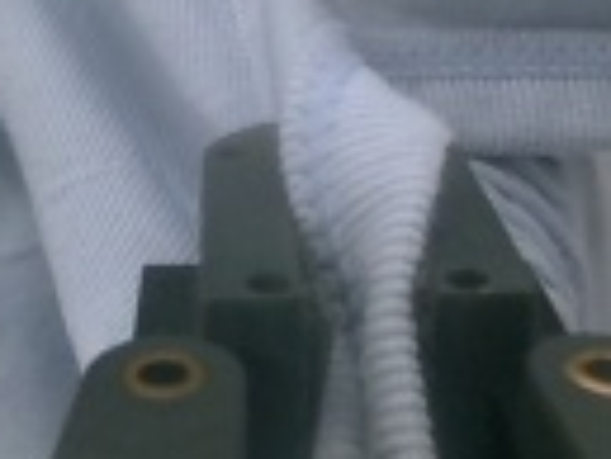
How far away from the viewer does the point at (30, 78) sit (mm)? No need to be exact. 129
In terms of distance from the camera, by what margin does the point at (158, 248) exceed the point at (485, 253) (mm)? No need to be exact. 35
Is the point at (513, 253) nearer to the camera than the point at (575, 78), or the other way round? point at (513, 253)
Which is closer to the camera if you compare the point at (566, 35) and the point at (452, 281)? point at (452, 281)
